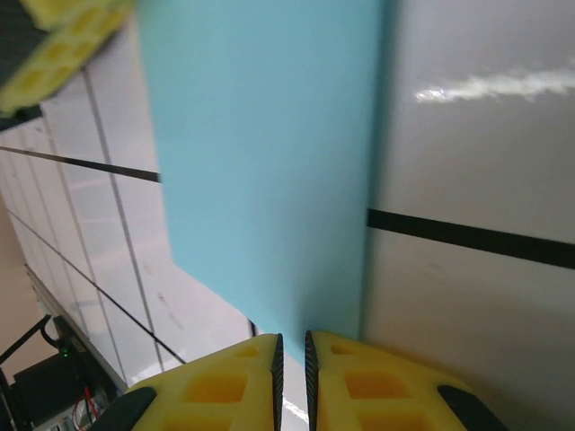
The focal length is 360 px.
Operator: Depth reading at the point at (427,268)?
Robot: Around 6.9 cm.
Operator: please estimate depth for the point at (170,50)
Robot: 10.8 cm or so.
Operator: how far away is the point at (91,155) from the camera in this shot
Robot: It's 18.9 cm away.
